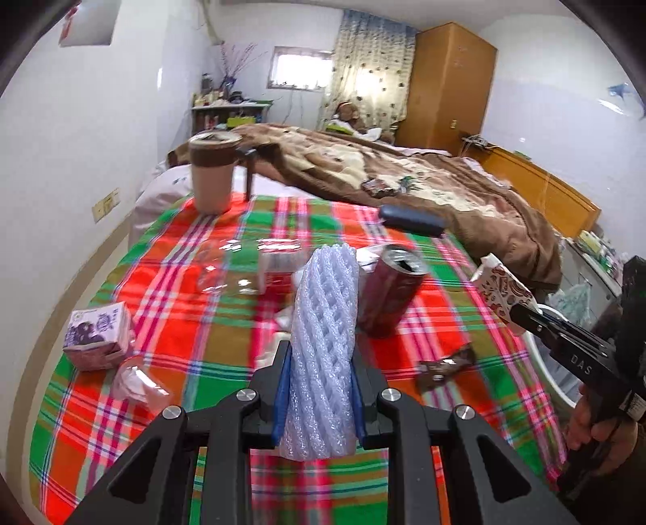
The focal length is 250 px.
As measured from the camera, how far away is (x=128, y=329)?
179 mm

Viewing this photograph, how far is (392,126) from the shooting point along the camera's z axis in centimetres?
226.0

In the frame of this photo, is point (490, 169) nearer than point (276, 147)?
No

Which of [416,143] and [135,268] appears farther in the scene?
[416,143]

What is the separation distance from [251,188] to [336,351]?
14.68 inches

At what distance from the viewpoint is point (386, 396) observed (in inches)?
2.97

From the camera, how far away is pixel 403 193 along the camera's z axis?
0.812 metres

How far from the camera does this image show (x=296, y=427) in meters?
0.084

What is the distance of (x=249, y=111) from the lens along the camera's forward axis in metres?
1.863

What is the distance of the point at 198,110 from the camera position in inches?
67.27

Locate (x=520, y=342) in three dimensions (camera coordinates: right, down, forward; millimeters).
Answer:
(283, 84, 259)

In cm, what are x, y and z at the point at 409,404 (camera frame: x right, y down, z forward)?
(2.9, 4.0, 7.1)

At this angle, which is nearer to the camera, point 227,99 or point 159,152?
point 159,152

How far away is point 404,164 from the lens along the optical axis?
1326 millimetres

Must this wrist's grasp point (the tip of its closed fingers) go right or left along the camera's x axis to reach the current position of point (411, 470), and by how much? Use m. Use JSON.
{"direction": "right", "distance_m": 0.023}

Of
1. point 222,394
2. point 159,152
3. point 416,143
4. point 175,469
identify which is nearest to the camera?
point 175,469

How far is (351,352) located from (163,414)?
0.256ft

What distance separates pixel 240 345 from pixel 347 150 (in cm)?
128.3

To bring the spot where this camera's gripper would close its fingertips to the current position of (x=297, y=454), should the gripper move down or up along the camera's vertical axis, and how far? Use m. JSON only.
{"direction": "down", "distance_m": 0.030}

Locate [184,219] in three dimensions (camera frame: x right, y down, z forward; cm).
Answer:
(-23.4, -10.9, 37.2)

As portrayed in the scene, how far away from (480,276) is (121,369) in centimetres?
31.9

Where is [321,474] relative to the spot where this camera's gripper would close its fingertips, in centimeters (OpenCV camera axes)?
(0.1, 10.0, 0.7)

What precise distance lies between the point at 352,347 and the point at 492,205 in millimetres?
1305

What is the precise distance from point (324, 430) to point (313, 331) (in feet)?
0.142

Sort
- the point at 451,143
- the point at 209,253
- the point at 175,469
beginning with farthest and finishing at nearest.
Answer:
the point at 451,143 → the point at 209,253 → the point at 175,469

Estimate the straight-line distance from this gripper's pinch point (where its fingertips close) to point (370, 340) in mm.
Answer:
126

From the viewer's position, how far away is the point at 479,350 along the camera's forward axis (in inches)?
9.79
